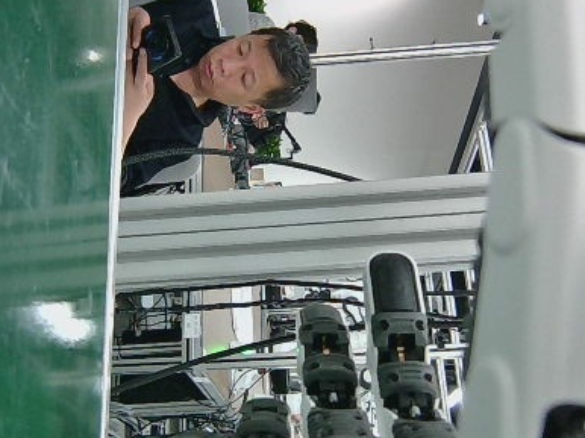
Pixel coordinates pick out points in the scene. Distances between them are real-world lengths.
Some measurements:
(1) Measure how far point <184, 279> and point <532, 241> are from each other.
Solution: 16.8 inches
(2) In this image, which is closer: point <532, 241> or point <282, 255>?
Solution: point <532, 241>
(3) Of point <184, 279> and point <522, 68>, which sits deeper in the scene?
Solution: point <184, 279>
(4) Which object has the greater depth, point <8, 75> or point <255, 222>?
Solution: point <255, 222>
(5) What's the z-distance of point <346, 193> from the camera?
Solution: 19.4 inches
